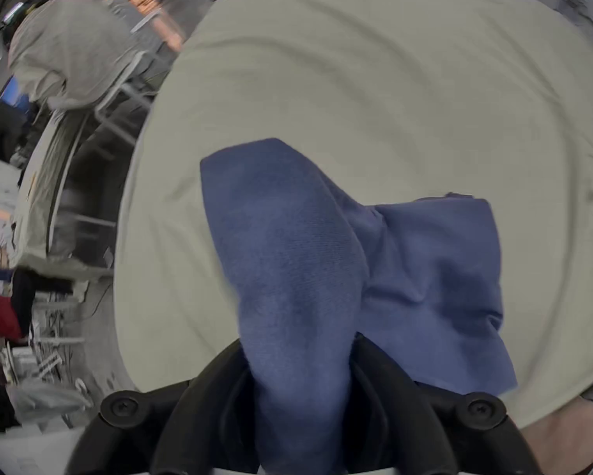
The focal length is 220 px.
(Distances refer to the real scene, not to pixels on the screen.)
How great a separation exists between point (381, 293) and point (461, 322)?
0.248 feet

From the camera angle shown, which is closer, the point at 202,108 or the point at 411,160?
the point at 411,160

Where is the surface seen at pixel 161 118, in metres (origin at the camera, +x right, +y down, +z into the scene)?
(-0.233, -0.199, 0.297)

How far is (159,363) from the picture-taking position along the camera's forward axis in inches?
8.35

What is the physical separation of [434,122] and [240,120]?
216 millimetres

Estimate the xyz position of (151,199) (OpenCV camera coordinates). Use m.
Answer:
(-0.198, -0.049, 0.258)

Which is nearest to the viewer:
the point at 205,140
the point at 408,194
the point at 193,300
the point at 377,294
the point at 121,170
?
the point at 377,294

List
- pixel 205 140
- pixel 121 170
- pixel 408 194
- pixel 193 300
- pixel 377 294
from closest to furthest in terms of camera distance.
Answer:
pixel 377 294, pixel 408 194, pixel 193 300, pixel 205 140, pixel 121 170

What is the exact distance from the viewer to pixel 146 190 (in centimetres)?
26.7

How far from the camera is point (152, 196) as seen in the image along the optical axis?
0.259 meters

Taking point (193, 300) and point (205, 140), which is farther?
point (205, 140)

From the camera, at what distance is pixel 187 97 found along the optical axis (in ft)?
0.940

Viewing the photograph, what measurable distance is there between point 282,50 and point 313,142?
188 mm

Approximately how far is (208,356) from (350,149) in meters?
0.246

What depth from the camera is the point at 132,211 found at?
0.271 m

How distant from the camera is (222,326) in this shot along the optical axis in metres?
0.191

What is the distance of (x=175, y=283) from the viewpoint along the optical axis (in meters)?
0.219

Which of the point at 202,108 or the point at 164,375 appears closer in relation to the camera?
the point at 164,375

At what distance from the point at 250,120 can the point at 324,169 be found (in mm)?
116

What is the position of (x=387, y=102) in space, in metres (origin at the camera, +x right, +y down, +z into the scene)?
(0.093, -0.138, 0.188)

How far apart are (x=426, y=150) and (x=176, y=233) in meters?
0.271

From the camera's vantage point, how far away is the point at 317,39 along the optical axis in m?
0.234

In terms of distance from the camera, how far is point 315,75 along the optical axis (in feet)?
0.718
